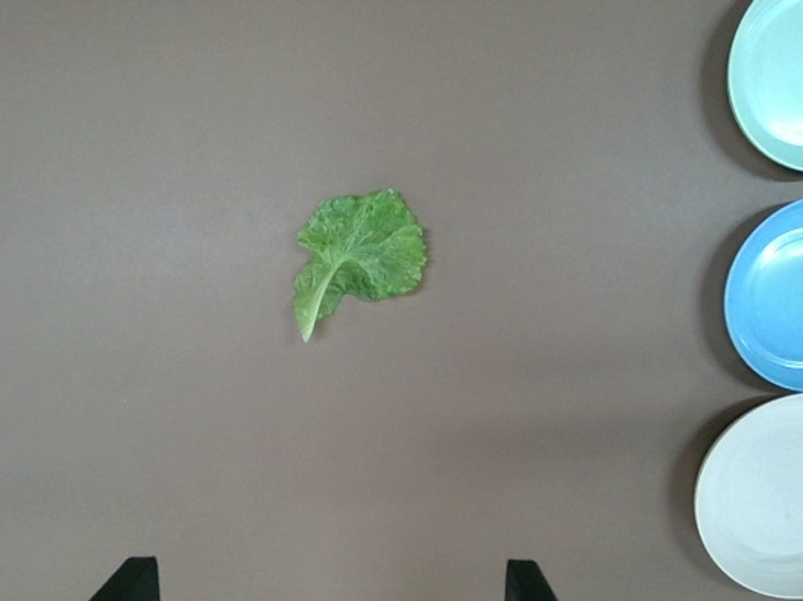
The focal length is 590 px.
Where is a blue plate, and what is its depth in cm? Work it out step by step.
Location: (793, 293)
Edges: (786, 205), (786, 389)
Size in pixels = 389 - 205 = 184 px
True size ≈ 18.5 cm
Distance from the camera = focal length * true size / size in pixels = 590 * 18.5 / 184 = 59.3 cm
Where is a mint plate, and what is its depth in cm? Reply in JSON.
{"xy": [797, 84], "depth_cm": 56.3}
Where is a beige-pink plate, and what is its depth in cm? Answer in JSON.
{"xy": [777, 495], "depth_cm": 62.2}
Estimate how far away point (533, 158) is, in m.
0.594
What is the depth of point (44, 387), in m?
0.642
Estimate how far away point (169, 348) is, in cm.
63.2
